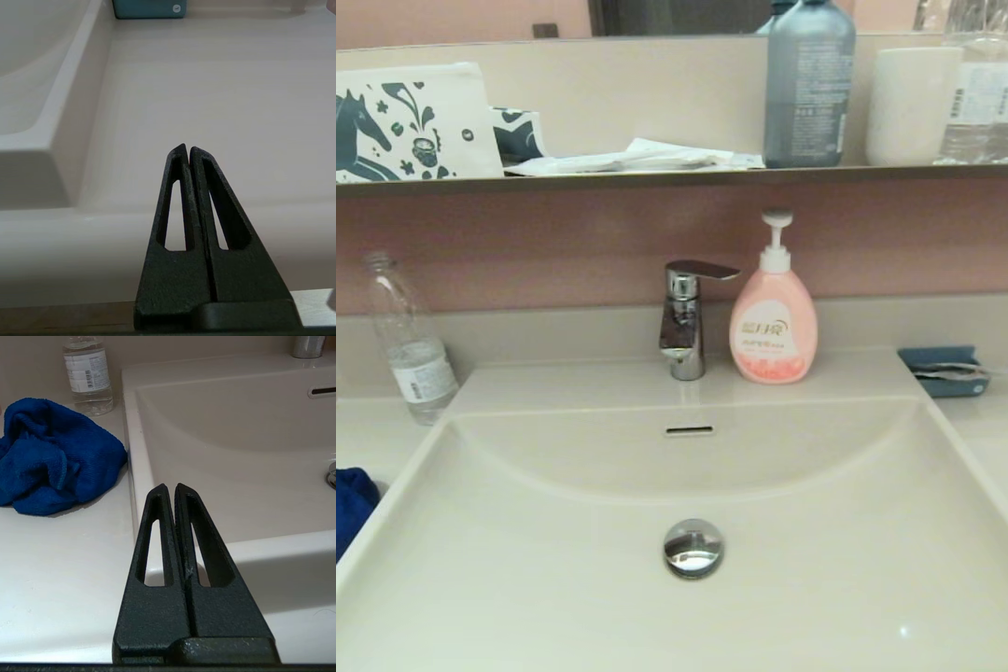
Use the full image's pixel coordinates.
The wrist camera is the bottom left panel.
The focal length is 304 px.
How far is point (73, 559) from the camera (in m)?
0.260
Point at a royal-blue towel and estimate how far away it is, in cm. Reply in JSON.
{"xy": [51, 457], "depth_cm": 28.5}
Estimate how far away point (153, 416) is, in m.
0.455
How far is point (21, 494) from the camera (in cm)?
31.3
